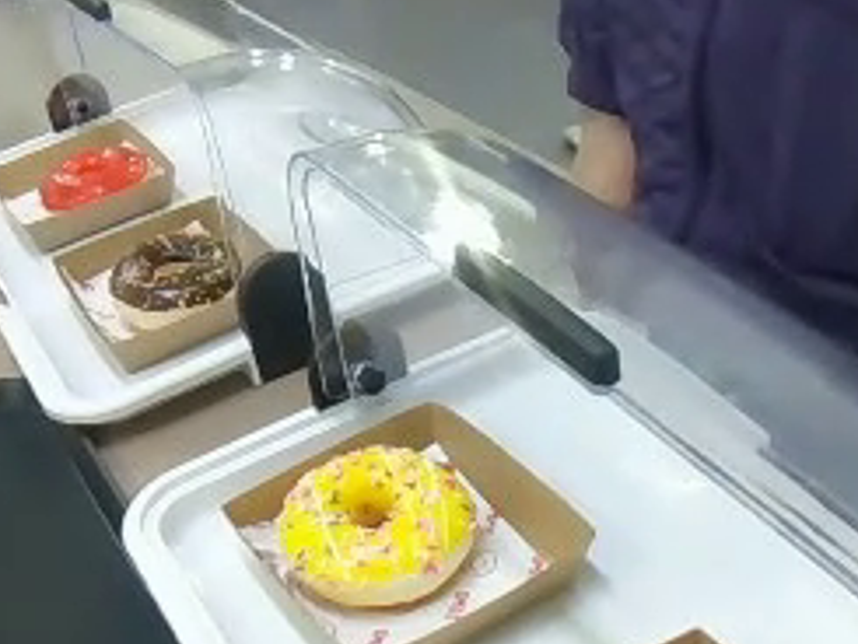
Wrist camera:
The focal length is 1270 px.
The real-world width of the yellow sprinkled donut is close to 9.2 cm.
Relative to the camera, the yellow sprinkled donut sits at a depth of 60.1 cm.
